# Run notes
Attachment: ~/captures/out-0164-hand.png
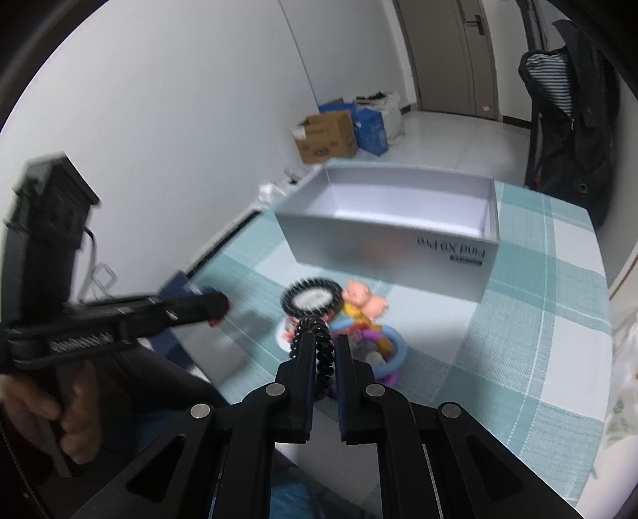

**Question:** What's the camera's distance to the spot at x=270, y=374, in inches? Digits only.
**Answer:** 7.0

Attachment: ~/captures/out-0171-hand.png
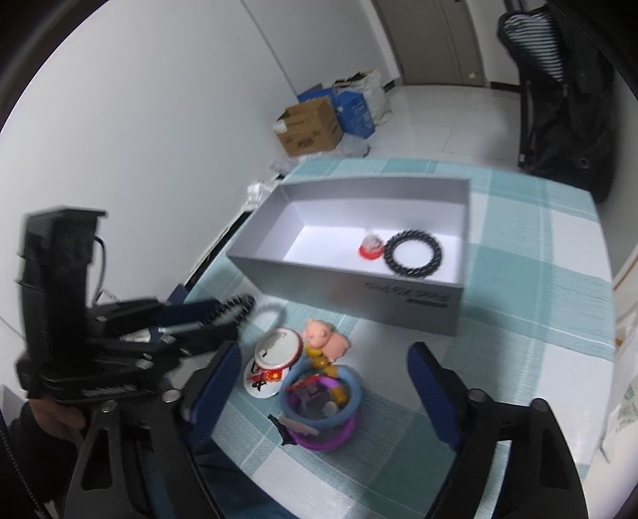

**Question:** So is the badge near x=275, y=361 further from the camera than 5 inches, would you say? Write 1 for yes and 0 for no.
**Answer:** 1

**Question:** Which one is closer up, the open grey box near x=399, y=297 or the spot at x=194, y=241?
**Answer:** open grey box near x=399, y=297

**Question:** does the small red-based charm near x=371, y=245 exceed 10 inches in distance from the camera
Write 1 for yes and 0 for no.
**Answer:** 0

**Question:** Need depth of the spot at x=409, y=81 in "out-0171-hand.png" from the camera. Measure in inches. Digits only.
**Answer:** 68.8

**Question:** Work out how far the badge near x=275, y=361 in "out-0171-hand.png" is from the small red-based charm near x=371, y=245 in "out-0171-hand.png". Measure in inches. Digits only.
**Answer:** 4.9

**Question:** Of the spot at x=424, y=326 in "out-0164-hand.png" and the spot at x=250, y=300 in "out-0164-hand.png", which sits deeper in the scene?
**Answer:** spot at x=250, y=300 in "out-0164-hand.png"

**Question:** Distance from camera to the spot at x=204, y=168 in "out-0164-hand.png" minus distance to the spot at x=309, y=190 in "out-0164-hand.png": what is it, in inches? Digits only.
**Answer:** 24.6

